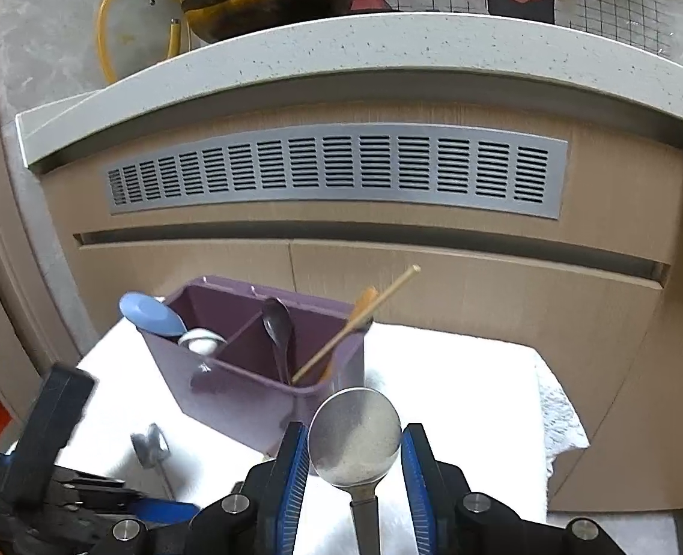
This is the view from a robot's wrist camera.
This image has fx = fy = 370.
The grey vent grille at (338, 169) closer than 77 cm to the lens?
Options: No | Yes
Yes
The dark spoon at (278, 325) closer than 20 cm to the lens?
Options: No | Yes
No
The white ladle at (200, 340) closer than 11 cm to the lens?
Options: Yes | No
No
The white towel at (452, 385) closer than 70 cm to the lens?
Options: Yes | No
Yes
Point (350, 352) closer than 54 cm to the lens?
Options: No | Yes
Yes
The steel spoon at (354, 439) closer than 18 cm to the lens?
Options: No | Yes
Yes
